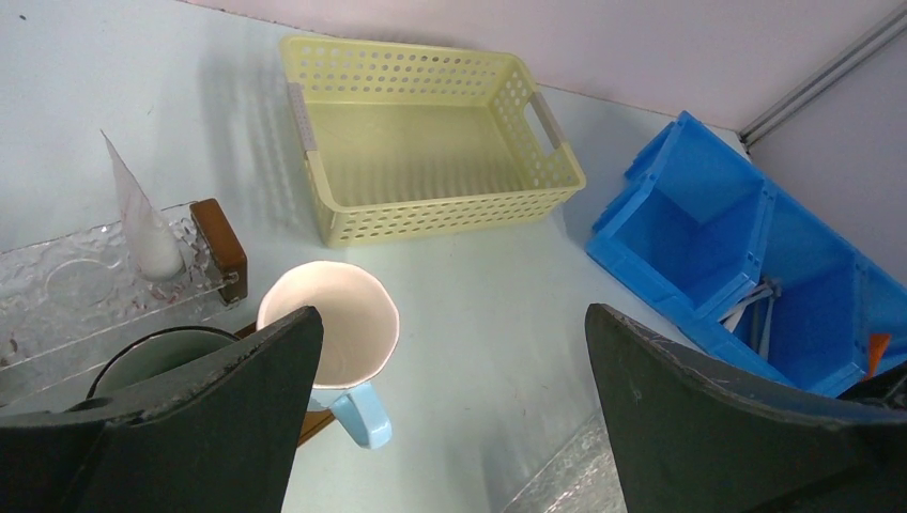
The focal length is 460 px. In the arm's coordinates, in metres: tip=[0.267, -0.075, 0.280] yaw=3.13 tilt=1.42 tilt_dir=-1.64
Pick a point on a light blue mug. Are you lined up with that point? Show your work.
Light blue mug: at (328, 285)
Going straight down, the gripper lands at: (365, 412)
Error right in the image ≈ -0.032 m
Error up in the image ≈ 0.076 m
Image right, in the arm's axes = (cos(yaw), sin(yaw)) = (cos(3.13), sin(3.13)) = (-1.000, 0.012)
Image up, in the arm's axes = (-sin(yaw), cos(yaw)) = (-0.012, -1.000)
Move = error right * image right + error up * image up = -0.032 * (-1.000, 0.012) + 0.076 * (-0.012, -1.000) = (0.031, -0.076) m
Target = tip + move = (0.267, -0.075) + (0.031, -0.076) = (0.298, -0.151) m
Distance to move = sqrt(0.031^2 + (-0.076)^2) = 0.082 m
Lined up (within 0.02 m)? 0.082 >= 0.02, so no
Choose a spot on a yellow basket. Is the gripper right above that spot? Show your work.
Yellow basket: at (429, 162)
Going straight down, the gripper lands at: (365, 412)
Error right in the image ≈ 0.068 m
Error up in the image ≈ 0.320 m
Image right, in the arm's axes = (cos(yaw), sin(yaw)) = (cos(3.13), sin(3.13)) = (-1.000, 0.012)
Image up, in the arm's axes = (-sin(yaw), cos(yaw)) = (-0.012, -1.000)
Move = error right * image right + error up * image up = 0.068 * (-1.000, 0.012) + 0.320 * (-0.012, -1.000) = (-0.072, -0.319) m
Target = tip + move = (0.267, -0.075) + (-0.072, -0.319) = (0.195, -0.394) m
Distance to move = sqrt((-0.072)^2 + (-0.319)^2) = 0.327 m
Lined up (within 0.02 m)? 0.327 >= 0.02, so no
